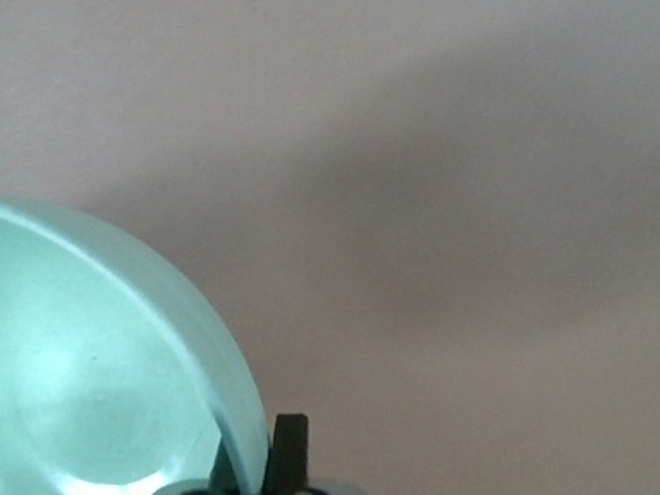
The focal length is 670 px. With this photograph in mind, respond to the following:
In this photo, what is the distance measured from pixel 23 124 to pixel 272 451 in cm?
24.3

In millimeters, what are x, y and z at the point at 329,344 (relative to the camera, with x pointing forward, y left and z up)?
(338, 1, -48)

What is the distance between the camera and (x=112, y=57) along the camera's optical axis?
0.987 ft

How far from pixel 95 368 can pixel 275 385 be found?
16.5 centimetres

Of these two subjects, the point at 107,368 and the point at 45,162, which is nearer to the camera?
the point at 107,368

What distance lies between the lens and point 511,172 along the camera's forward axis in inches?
11.82

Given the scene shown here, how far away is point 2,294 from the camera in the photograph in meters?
0.183

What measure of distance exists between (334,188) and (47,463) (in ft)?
0.551

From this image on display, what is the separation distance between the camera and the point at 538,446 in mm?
344

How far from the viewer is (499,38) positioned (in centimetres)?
28.2

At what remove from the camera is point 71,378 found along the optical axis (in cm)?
19.5

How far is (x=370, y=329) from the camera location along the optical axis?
13.09 inches

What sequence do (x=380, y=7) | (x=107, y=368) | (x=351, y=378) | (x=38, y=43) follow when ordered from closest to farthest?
(x=107, y=368) < (x=380, y=7) < (x=38, y=43) < (x=351, y=378)

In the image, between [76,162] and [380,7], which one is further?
[76,162]

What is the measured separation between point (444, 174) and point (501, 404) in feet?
0.398

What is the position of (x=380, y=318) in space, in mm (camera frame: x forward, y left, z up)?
(330, -25, -35)

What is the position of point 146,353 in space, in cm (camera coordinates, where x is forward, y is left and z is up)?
(18.8, 5.2, -3.0)

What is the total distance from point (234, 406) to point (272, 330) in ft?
0.665

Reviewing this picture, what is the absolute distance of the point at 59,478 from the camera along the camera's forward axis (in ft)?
0.660

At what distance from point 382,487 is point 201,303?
0.238m

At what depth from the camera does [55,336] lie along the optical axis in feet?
0.626

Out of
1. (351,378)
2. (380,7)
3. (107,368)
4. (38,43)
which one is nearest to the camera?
(107,368)
